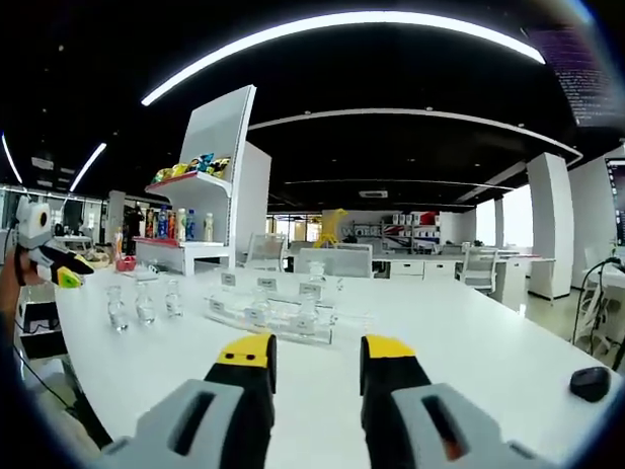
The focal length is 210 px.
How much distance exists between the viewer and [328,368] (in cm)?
29.8

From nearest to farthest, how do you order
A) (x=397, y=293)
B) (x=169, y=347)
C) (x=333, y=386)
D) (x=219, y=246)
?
(x=333, y=386) → (x=169, y=347) → (x=397, y=293) → (x=219, y=246)

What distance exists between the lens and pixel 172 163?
385.2cm

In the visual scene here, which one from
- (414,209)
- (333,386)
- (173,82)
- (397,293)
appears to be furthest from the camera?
(414,209)

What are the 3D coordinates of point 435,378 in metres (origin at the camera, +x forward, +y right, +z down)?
(0.230, 0.184, 0.221)

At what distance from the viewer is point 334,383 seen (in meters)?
0.255

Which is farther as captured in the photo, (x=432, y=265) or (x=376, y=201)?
(x=376, y=201)

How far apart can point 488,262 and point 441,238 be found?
3459mm

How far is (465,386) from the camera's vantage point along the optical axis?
0.611 feet

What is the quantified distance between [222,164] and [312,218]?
168.49 inches

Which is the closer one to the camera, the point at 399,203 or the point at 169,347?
the point at 169,347

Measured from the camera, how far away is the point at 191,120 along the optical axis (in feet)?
4.936

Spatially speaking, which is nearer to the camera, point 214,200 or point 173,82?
point 214,200

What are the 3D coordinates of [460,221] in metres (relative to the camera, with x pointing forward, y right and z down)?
(4.882, 4.091, -0.363)

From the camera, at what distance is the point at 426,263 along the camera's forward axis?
2212 millimetres

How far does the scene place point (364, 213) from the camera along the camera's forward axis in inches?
220.64

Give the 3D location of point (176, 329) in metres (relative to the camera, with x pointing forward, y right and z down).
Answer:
(0.366, -0.302, 0.209)

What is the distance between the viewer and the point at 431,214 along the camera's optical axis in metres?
5.032

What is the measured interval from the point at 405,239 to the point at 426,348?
5381 millimetres

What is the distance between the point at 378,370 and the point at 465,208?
645.0 cm

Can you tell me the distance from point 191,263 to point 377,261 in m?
2.193

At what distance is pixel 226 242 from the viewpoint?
1.242 meters

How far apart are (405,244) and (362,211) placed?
58.19 inches
